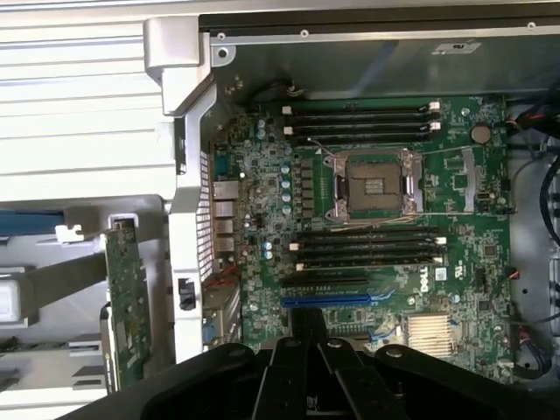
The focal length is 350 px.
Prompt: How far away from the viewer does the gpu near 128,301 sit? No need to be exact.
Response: Approximately 32 cm.

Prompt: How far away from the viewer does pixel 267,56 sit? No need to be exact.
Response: Approximately 23 cm.

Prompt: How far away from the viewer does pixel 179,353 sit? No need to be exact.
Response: Approximately 21 cm.

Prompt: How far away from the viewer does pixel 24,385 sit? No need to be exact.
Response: Approximately 37 cm.

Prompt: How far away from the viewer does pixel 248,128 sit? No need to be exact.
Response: Approximately 35 cm.

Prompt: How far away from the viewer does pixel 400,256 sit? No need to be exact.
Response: Approximately 35 cm.

